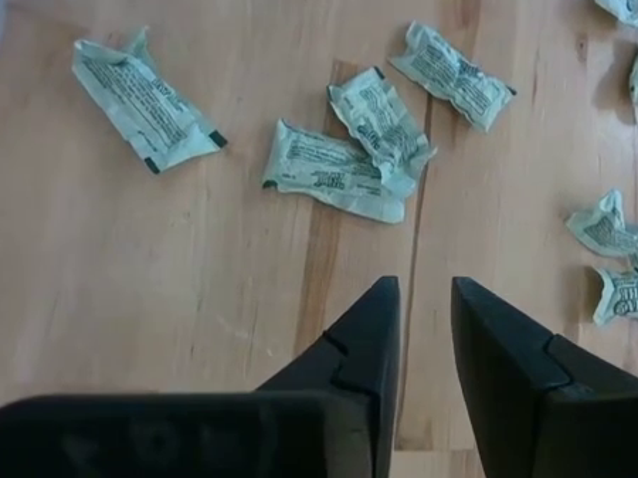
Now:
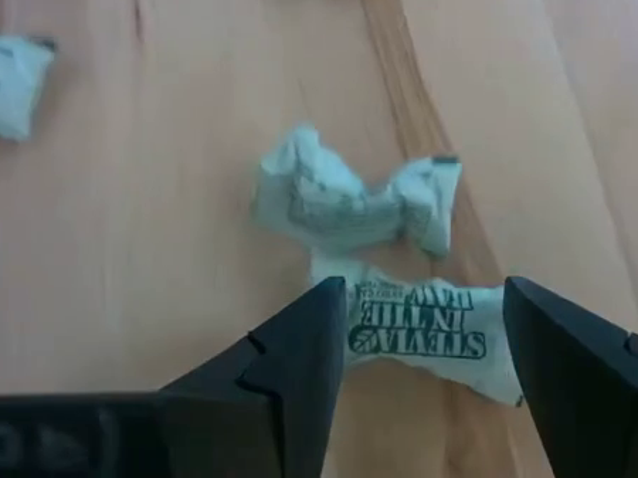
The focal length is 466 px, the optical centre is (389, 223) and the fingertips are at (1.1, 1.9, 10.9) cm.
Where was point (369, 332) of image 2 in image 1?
[624, 303]
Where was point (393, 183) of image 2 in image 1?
out of view
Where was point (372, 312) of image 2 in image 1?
[624, 293]
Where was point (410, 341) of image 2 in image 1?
out of view
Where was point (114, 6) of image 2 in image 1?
[525, 75]
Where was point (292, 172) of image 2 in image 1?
[609, 212]
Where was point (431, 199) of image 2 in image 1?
out of view
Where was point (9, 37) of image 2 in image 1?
[495, 79]
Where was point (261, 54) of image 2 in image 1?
[585, 136]
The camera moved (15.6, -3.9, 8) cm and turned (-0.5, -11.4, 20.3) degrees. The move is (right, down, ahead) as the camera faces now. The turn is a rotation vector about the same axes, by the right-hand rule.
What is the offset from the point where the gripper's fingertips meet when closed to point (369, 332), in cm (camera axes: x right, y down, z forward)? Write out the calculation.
Same point in image 1: (624, 303)
Lens distortion: small
Without the rotation = (624, 303) rotated by (0.5, 11.4, -20.3) degrees = (768, 193)
Disparity in x = 768 - 369 = 399 px
Pixels from centre = 768 - 389 = 379 px
Depth = (focal length * move right - pixels from centre * move ahead) / disparity = (466 * 15.6 - 379 * 8) / 399 = (7269.6 - 3032) / 399 = 4237.6 / 399 = 10.6 cm
Right of the camera = (x - centre x) * depth / focal length = (369 - 389) * 10.6 / 466 = -0.5 cm
Down from the camera = (y - centre y) * depth / focal length = (332 - 223) * 10.6 / 466 = 2.5 cm
Offset = (right, down, depth) - fingertips = (-0.5, 2.5, 10.6) - (1.1, 1.9, 10.9) = (-1.6, 0.6, -0.3) cm
Between the fingers? yes
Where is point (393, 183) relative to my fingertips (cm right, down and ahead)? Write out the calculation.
Same point in image 1: out of view, so can't triangulate
Depth ~ 11.3 cm
Right of the camera = (x - centre x) * depth / focal length = (393 - 389) * 11.3 / 466 = 0.1 cm
Down from the camera = (y - centre y) * depth / focal length = (183 - 223) * 11.3 / 466 = -1.0 cm
Offset = (right, down, depth) - fingertips = (0.1, -1.0, 11.3) - (1.1, 1.9, 10.9) = (-1.0, -2.9, 0.4) cm
Between the fingers? no
